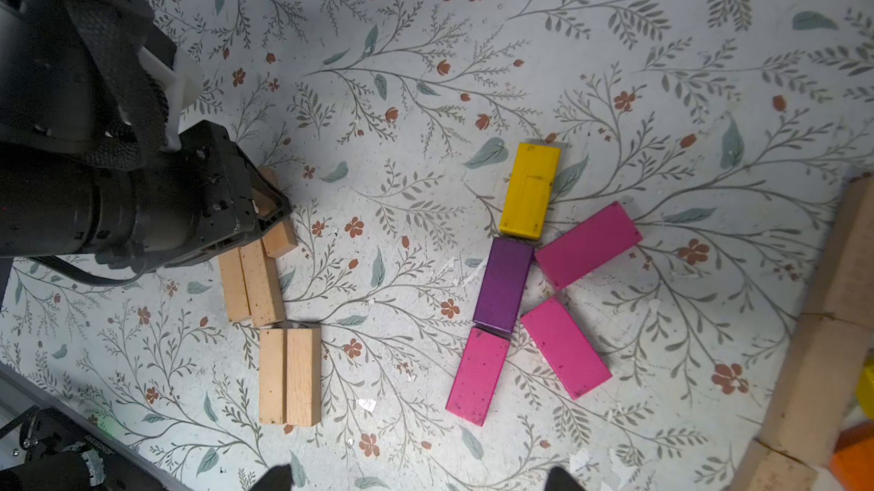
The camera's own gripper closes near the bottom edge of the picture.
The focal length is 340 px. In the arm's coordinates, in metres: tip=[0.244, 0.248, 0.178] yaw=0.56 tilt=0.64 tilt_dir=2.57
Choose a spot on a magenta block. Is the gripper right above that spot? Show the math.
Magenta block: at (477, 377)
Going straight down, the gripper lands at: (486, 393)
Error right in the picture ≈ -0.007 m
Error up in the picture ≈ 0.010 m
Picture right, in the arm's axes = (cos(yaw), sin(yaw)) = (cos(0.56), sin(0.56)) = (0.847, 0.531)
Picture up, in the arm's axes = (-sin(yaw), cos(yaw)) = (-0.531, 0.847)
Move = error right × picture right + error up × picture up = -0.007 × (0.847, 0.531) + 0.010 × (-0.531, 0.847) = (-0.011, 0.005) m
Goal = tip + move = (0.244, 0.248) + (-0.011, 0.005) = (0.233, 0.253) m
Length of the move = √((-0.011)² + 0.005²) = 0.012 m
Lined up (within 0.02 m)? 0.012 < 0.02, so yes
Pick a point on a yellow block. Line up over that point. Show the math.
Yellow block: at (530, 191)
Going straight down, the gripper lands at: (486, 393)
Error right in the picture ≈ 0.033 m
Error up in the picture ≈ 0.132 m
Picture right, in the arm's axes = (cos(yaw), sin(yaw)) = (cos(0.56), sin(0.56)) = (0.847, 0.531)
Picture up, in the arm's axes = (-sin(yaw), cos(yaw)) = (-0.531, 0.847)
Move = error right × picture right + error up × picture up = 0.033 × (0.847, 0.531) + 0.132 × (-0.531, 0.847) = (-0.042, 0.129) m
Goal = tip + move = (0.244, 0.248) + (-0.042, 0.129) = (0.202, 0.377) m
Length of the move = √((-0.042)² + 0.129²) = 0.136 m
Lined up before moving (within 0.02 m)? 0.136 ≥ 0.02, so no
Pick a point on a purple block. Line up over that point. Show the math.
Purple block: at (502, 285)
Going straight down, the gripper lands at: (486, 393)
Error right in the picture ≈ 0.012 m
Error up in the picture ≈ 0.070 m
Picture right, in the arm's axes = (cos(yaw), sin(yaw)) = (cos(0.56), sin(0.56)) = (0.847, 0.531)
Picture up, in the arm's axes = (-sin(yaw), cos(yaw)) = (-0.531, 0.847)
Move = error right × picture right + error up × picture up = 0.012 × (0.847, 0.531) + 0.070 × (-0.531, 0.847) = (-0.027, 0.066) m
Goal = tip + move = (0.244, 0.248) + (-0.027, 0.066) = (0.217, 0.314) m
Length of the move = √((-0.027)² + 0.066²) = 0.071 m
Lined up before moving (within 0.02 m)? 0.071 ≥ 0.02, so no
